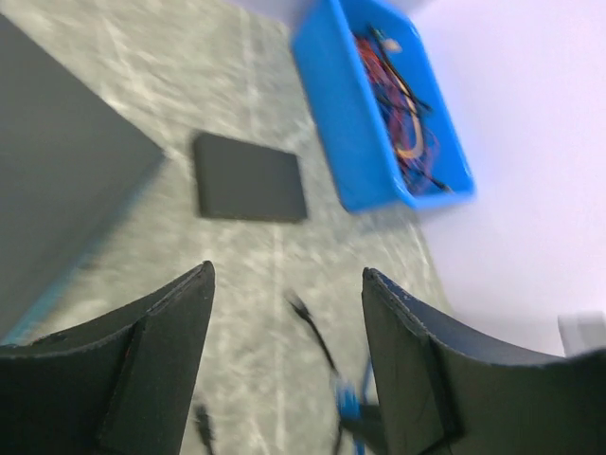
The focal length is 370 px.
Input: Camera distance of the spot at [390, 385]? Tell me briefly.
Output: Roughly 0.103 meters from the viewpoint.
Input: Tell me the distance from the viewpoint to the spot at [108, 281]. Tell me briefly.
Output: Estimated at 0.334 meters.
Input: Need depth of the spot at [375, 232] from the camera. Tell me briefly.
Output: Its depth is about 0.658 meters.
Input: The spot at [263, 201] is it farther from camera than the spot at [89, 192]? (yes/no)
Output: yes
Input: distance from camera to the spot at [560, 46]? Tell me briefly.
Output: Looks like 0.617 meters.
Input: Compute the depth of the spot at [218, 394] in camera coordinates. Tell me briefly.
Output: Close to 0.373 meters.
